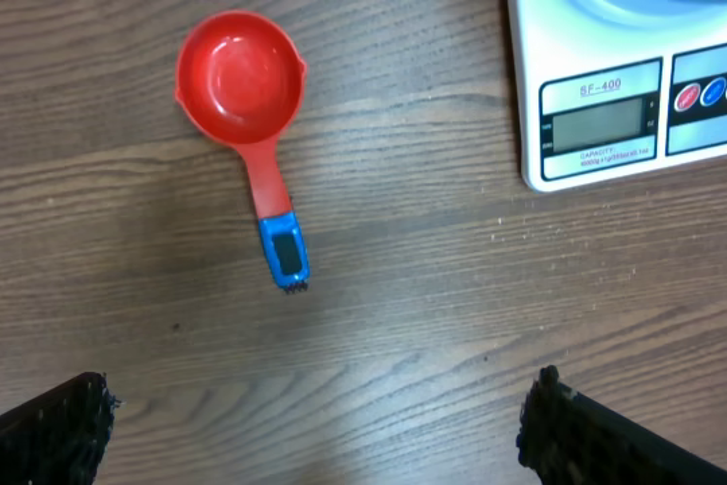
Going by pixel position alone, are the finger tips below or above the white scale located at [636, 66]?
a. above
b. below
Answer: b
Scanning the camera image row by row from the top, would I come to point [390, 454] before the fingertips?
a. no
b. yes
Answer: a
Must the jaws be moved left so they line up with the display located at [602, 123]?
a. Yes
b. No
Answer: b
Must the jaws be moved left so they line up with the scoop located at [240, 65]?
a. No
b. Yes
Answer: b
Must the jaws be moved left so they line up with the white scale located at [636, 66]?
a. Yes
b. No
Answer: b
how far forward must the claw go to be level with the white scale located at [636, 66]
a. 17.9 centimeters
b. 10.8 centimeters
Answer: a
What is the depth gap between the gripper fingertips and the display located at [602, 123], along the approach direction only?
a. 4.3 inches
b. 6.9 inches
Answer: b
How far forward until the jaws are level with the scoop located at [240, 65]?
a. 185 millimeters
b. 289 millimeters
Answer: a
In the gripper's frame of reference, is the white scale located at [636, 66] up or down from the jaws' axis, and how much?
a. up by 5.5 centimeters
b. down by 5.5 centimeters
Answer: a
